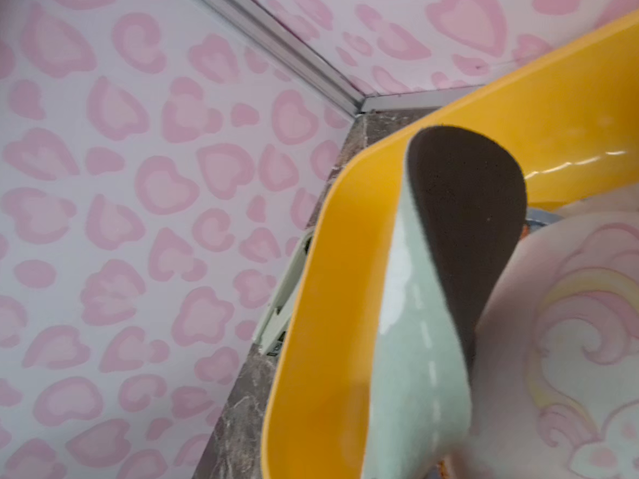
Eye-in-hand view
**Question:** Check which of the surface at (263, 154) and the surface at (592, 356) is farther from the camera. Reply in plain English.
**Answer:** When the surface at (263, 154) and the surface at (592, 356) are compared by camera distance, the farther is the surface at (263, 154).

**Question:** Would the surface at (253, 317) be farther from the viewpoint than the surface at (326, 300)?
**Answer:** Yes.

**Question:** From where this photo was taken, how far away is the surface at (398, 156)? Reply in plain English.
**Answer:** The distance between the lens and the surface at (398, 156) is 27.5cm.

**Question:** Farther one, the surface at (625, 414) or the surface at (150, 332)? Reply in plain English.
**Answer:** Of the pair the surface at (625, 414) and the surface at (150, 332), the one farther out is the surface at (150, 332).

**Question:** Tell me how far it is between the surface at (398, 156) and the surface at (625, 414). Reply in plain English.
**Answer:** Measured in 3D, the distance from the surface at (398, 156) to the surface at (625, 414) is 20.5cm.

**Question:** Could you tell me how far apart the surface at (592, 356) and the surface at (253, 317) really are? Reply in plain English.
**Answer:** The surface at (592, 356) and the surface at (253, 317) sit about 52.2cm from each other.

**Question:** Length of the straight line joining the surface at (263, 154) and the surface at (326, 300)? Reply in plain English.
**Answer:** Between the surface at (263, 154) and the surface at (326, 300), the distance is 30.7cm.

